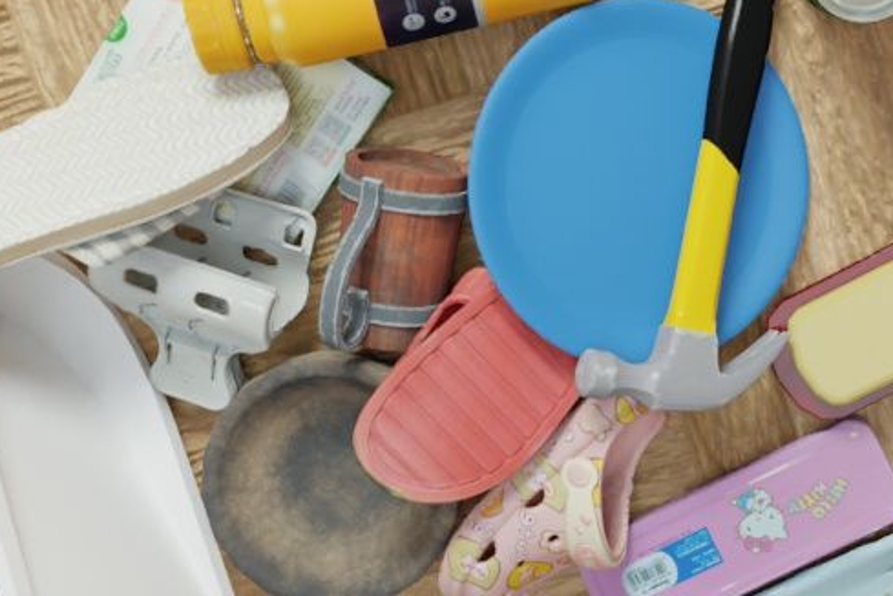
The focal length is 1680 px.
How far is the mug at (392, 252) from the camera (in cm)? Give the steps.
Endpoints: (411, 149), (382, 357)
True size ≈ 12.8 cm
Size in pixels = sqrt((411 - 382)^2 + (357 - 149)^2) = 210 px
Depth = focal length * true size / size in pixels = 1680 * 12.8 / 210 = 102.4 cm
